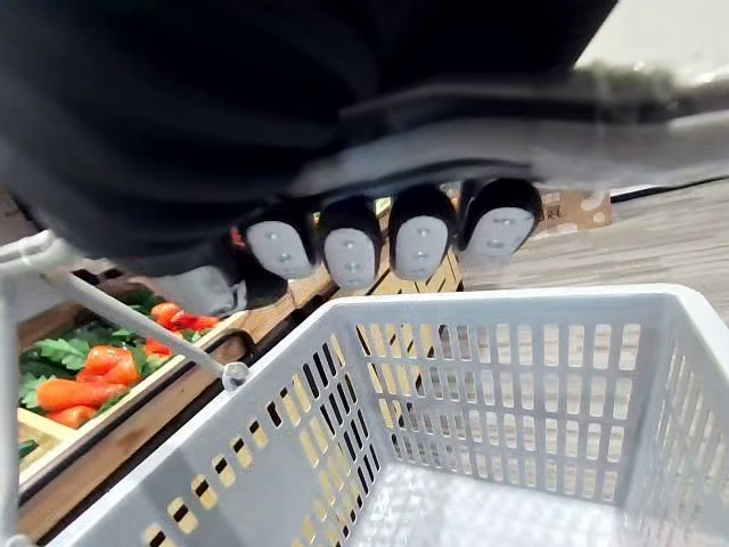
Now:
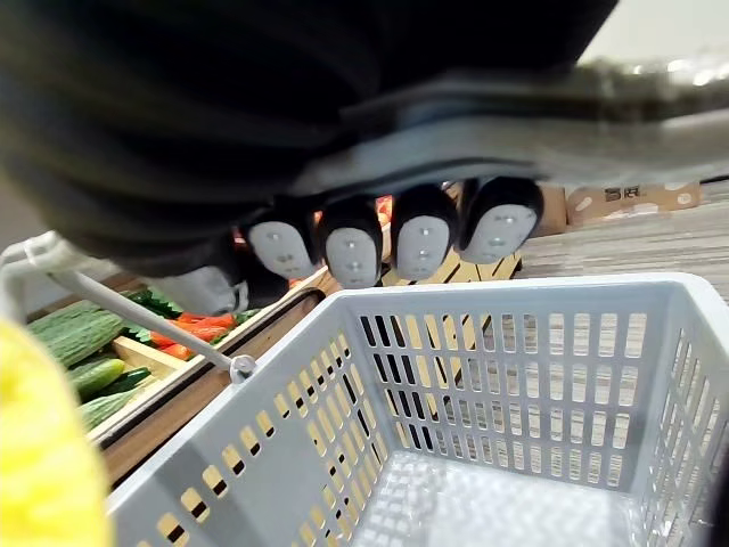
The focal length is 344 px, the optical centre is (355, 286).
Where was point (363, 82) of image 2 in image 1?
on the gripper
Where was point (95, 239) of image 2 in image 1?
on the gripper
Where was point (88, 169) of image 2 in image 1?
on the gripper
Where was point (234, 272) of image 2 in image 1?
on the gripper
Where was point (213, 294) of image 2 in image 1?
on the gripper
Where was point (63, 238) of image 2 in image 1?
on the gripper
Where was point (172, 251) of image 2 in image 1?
on the gripper
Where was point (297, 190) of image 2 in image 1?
on the gripper
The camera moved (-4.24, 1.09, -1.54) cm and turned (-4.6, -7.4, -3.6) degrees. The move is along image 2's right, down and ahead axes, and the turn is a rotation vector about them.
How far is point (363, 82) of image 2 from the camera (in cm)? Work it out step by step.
Match in image 1: it moves with the camera, so can't triangulate
Depth: about 5.5 cm
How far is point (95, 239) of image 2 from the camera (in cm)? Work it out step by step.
Match in image 1: it moves with the camera, so can't triangulate
Depth: about 6.6 cm
